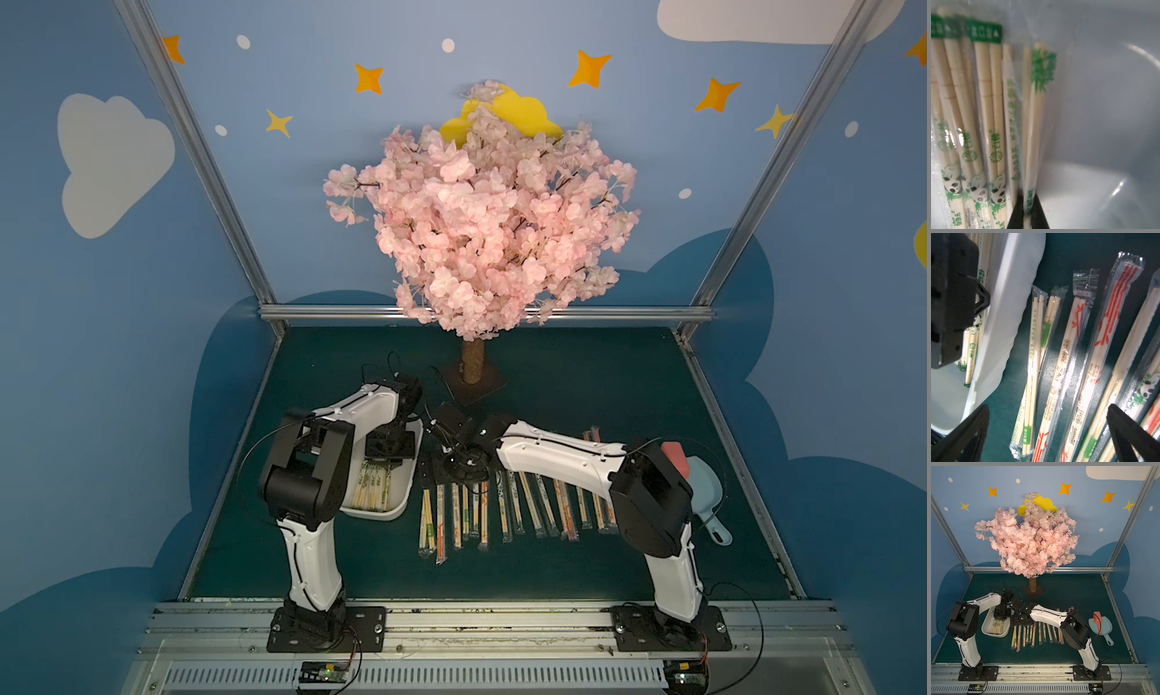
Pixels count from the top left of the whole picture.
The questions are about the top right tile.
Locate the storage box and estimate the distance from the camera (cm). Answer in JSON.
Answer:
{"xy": [1124, 119], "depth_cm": 6.6}

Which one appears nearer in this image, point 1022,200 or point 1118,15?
point 1118,15

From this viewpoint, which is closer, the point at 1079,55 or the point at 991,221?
the point at 1079,55

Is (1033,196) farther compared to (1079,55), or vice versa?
(1033,196)

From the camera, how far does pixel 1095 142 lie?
0.07 metres

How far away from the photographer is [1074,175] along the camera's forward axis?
0.08 m

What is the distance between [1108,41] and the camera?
0.05m

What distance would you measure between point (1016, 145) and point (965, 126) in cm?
3.0

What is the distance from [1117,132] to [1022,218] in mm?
66

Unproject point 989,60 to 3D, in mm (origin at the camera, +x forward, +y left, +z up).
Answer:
(55, 25, 22)

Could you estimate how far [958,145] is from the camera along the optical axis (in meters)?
0.07

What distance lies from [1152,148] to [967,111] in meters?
0.10

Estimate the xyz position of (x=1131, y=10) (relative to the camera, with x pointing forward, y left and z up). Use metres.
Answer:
(0.049, -0.028, 0.033)

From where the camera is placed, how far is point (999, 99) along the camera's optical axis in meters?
0.06

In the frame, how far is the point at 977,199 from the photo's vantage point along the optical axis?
0.277ft

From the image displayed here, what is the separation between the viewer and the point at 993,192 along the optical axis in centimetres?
8.2

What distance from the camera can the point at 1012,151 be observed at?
72 mm
